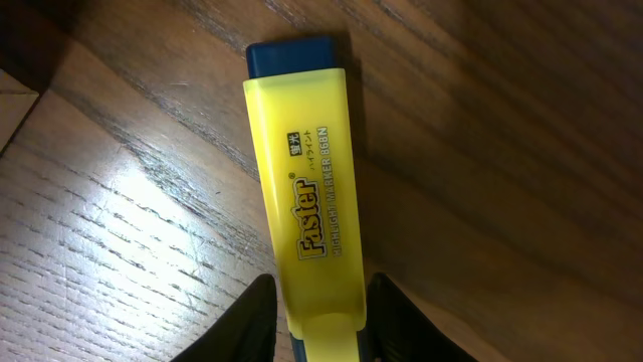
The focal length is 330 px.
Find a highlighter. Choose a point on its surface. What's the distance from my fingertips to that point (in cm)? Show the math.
Where the fingertips would meet: at (317, 299), depth ≈ 9.5 cm
Highlighter: at (295, 84), depth ≈ 7.5 cm
Ahead = object depth − fingertip depth = 7.5 − 9.5 = -2.0 cm
Right of the fingertips ≈ -0.5 cm
Down from the fingertips ≈ -5.7 cm
Straight-line distance = √(ahead² + right² + down²) = √((-2.0)² + (-0.5)² + (-5.7)²) = 6.1 cm
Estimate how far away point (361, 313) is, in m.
0.086
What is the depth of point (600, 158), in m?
0.101
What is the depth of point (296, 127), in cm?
7.7
